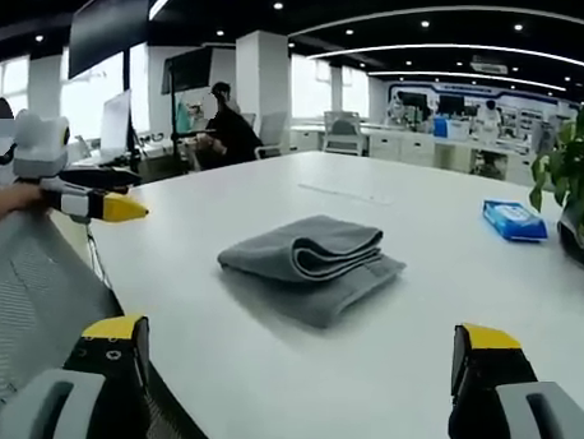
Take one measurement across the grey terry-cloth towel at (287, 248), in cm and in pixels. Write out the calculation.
Physical size ~ 20.6 cm
Edge pixels: (227, 248), (378, 248)
Size in pixels = 378 - 227 = 151 px
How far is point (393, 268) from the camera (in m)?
0.321
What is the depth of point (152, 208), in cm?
60.8
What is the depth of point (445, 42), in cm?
398.0
